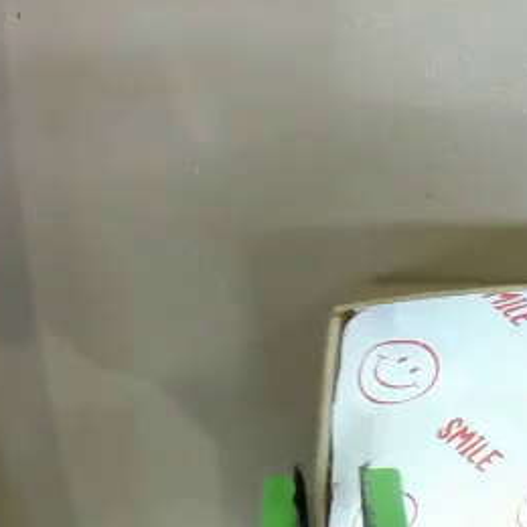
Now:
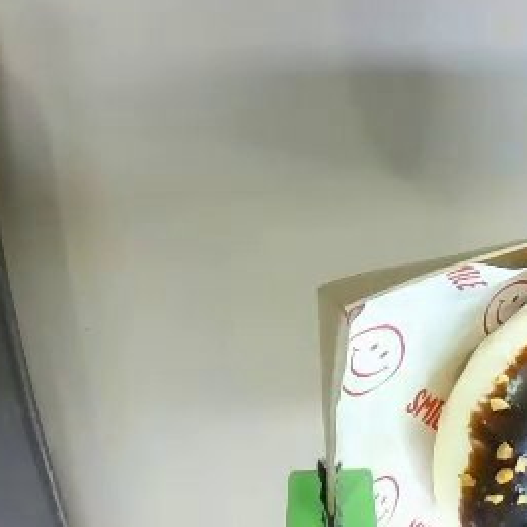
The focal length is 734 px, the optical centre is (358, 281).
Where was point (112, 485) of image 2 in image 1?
[53, 396]
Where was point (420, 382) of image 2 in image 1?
moved
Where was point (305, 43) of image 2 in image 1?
out of view
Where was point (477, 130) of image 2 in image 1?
out of view
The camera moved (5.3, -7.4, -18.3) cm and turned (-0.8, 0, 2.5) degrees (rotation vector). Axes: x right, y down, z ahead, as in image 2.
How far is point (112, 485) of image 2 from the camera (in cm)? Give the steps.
In image 1: (53, 396)
Lens distortion: too large to triangulate
Depth by eye ≈ 34.0 cm
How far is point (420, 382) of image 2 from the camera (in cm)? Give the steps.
In image 1: it moved, so can't triangulate
Depth by eye ≈ 15.6 cm
